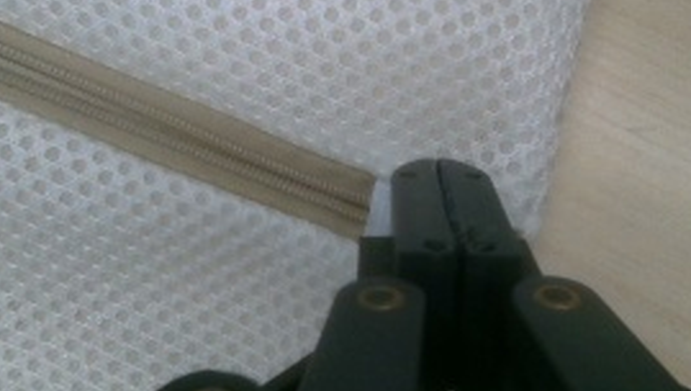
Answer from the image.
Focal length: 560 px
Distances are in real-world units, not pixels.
Give me the direct distance from the spot at pixel x=602, y=351 to the spot at pixel x=466, y=178.
=> 1.4 in.
Next, the distance between the spot at pixel x=350, y=186 and the spot at pixel x=75, y=117.
=> 2.1 in.
Who's farther from the camera here, the spot at pixel x=602, y=351 or the spot at pixel x=75, y=117?
=> The spot at pixel x=75, y=117.
What distance is the spot at pixel x=350, y=186 from the camera at?
=> 3.8 in.
What's the depth to the spot at pixel x=1, y=232?
=> 4.2 in.
What's the z-distance of the spot at pixel x=360, y=261 from the camera?
=> 3.1 in.
What's the straight distance from the spot at pixel x=1, y=232 over to the spot at pixel x=504, y=19?
=> 3.9 in.
